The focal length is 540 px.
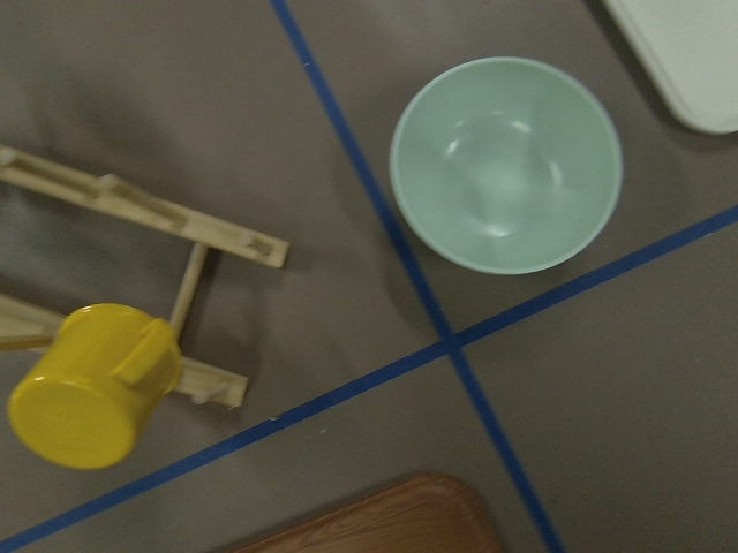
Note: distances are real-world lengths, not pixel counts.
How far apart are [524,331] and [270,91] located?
0.822ft

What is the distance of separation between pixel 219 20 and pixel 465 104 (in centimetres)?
20.5

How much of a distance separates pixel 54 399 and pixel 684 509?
15.09 inches

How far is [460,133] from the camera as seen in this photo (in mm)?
354

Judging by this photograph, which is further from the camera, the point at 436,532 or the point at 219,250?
the point at 219,250

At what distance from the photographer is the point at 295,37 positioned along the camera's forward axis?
1.301ft

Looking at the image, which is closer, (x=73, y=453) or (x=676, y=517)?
(x=73, y=453)

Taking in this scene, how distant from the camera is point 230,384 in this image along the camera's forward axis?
14.24 inches

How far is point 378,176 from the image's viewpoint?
38.0 cm

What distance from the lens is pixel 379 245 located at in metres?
0.38

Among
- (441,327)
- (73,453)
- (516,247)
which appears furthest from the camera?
(441,327)

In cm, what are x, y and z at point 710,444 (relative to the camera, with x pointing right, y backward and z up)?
(22.3, -34.7, -10.8)

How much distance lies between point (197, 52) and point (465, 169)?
8.69 inches

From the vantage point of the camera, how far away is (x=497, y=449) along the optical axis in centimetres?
35.8

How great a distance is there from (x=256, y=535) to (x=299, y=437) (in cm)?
7.3

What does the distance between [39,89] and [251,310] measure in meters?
0.24

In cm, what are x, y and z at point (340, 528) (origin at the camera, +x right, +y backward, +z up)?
(-1.9, -35.2, -16.4)

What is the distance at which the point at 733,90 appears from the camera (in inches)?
14.15

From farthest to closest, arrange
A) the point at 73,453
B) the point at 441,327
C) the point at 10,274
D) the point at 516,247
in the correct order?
the point at 10,274 > the point at 441,327 > the point at 516,247 > the point at 73,453

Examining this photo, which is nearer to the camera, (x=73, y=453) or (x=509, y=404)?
(x=73, y=453)

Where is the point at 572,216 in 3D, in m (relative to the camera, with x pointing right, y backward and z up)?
(0.125, -0.329, 0.039)

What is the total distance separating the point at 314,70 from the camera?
393 millimetres

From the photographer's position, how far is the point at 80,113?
0.41 metres
